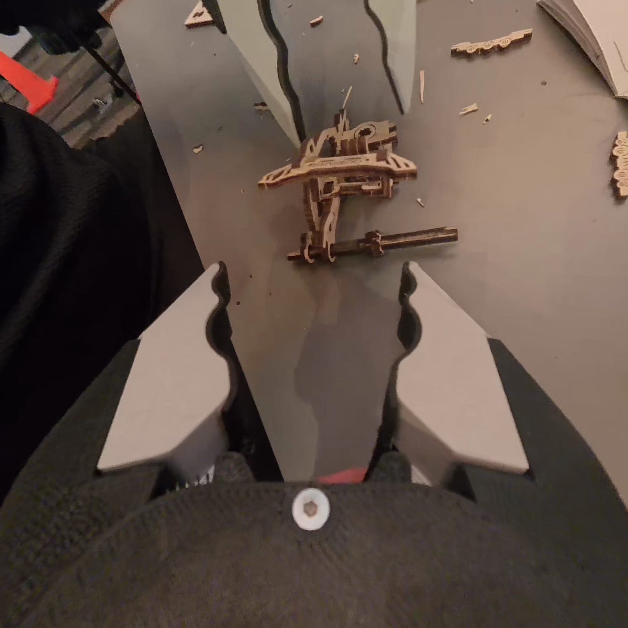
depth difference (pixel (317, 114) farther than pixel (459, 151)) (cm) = 5.3
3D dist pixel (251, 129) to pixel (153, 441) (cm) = 25.4
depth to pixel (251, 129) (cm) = 24.6
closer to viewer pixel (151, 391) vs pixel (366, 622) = pixel (366, 622)
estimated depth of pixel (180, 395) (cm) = 7.4
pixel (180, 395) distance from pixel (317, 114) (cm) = 22.2
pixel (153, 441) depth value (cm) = 6.5
